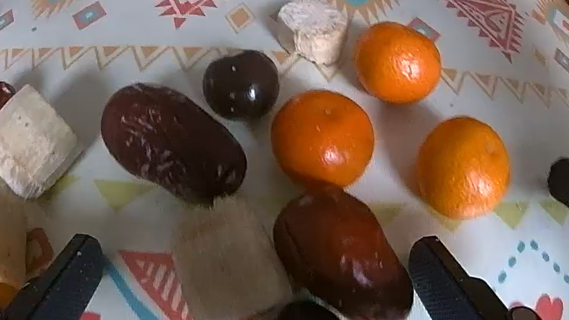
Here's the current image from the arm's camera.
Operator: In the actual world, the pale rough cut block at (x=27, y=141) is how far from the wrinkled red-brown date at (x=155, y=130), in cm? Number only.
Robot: 5
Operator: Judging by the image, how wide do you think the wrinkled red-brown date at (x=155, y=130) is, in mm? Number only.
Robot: 28
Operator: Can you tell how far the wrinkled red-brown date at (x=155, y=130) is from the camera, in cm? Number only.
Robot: 10
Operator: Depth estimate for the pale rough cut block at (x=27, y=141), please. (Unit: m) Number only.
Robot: 0.10
